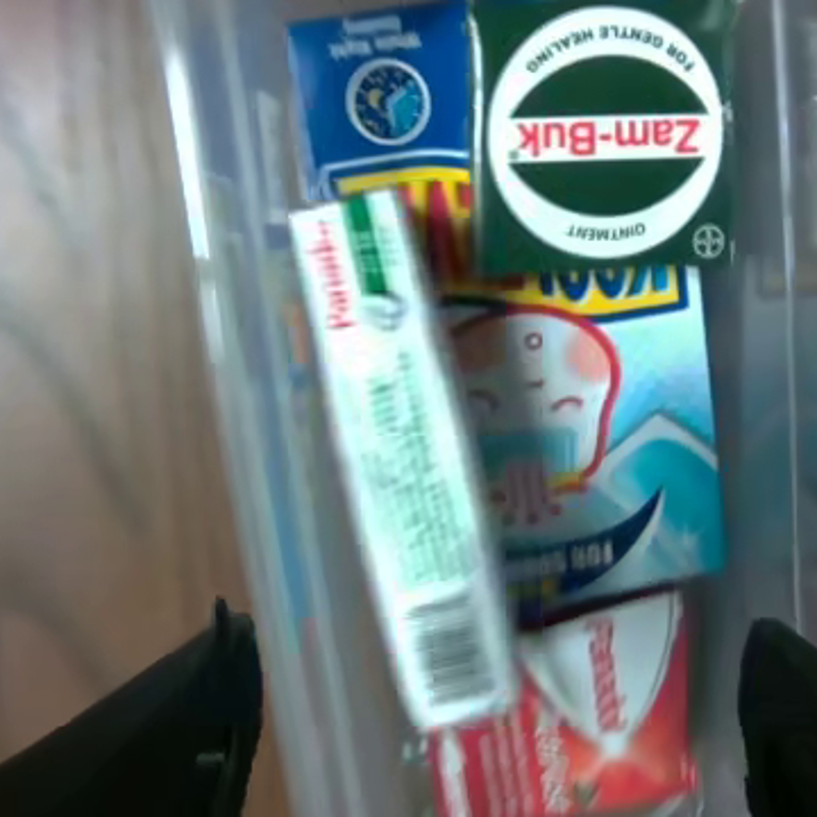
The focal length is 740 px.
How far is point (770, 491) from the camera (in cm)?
23.3
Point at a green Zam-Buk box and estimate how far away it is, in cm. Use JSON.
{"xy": [602, 132], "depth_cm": 18.6}
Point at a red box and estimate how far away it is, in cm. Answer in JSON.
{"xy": [602, 716], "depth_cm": 23.3}
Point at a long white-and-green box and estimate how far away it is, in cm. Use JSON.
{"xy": [398, 443], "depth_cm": 16.5}
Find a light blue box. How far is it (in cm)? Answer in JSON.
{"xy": [609, 443], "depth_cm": 22.0}
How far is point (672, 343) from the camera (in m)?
0.216
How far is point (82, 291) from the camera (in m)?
0.222
